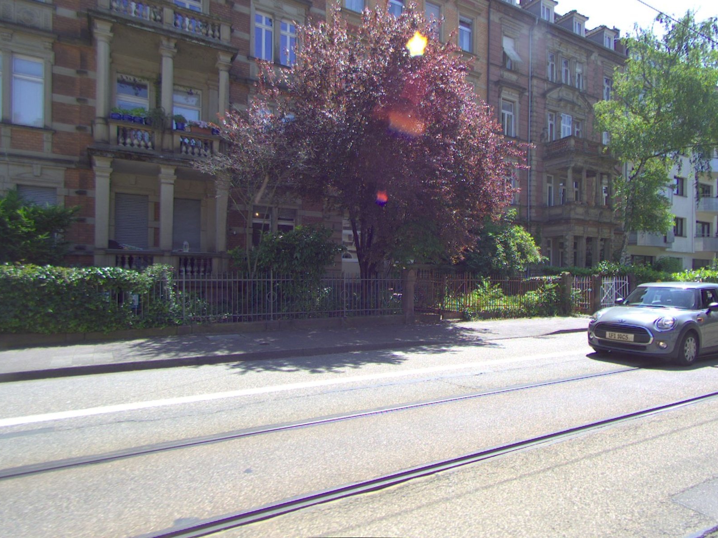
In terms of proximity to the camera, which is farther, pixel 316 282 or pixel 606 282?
pixel 606 282

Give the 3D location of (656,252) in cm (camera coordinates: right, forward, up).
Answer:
(2147, 3192, 115)

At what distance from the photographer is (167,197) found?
1352 centimetres

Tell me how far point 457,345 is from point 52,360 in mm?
7722

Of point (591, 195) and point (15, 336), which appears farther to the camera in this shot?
point (591, 195)

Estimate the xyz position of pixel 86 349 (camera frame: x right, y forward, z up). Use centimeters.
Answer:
(-523, 846, -149)

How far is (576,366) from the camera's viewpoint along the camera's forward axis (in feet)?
24.6

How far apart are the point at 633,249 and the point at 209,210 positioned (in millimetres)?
28257

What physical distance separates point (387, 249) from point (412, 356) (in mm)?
6802

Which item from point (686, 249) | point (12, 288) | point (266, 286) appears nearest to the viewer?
point (12, 288)

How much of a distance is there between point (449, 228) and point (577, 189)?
47.7ft

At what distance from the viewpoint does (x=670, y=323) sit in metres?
8.20

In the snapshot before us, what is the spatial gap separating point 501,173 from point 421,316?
4.64 m

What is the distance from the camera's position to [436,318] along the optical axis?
13.7 metres

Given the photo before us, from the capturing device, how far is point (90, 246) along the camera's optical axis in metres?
12.5

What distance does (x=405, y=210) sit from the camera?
11349mm

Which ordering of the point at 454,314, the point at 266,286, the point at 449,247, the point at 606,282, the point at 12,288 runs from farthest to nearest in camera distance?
1. the point at 606,282
2. the point at 454,314
3. the point at 449,247
4. the point at 266,286
5. the point at 12,288

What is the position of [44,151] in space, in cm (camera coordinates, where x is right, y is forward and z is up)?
(-970, 1362, 347)

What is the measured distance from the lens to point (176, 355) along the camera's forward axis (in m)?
8.00

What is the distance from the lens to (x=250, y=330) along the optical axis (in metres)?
10.8

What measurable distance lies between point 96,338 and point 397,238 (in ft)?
26.4

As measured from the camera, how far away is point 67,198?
549 inches

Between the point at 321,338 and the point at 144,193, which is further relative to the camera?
the point at 144,193
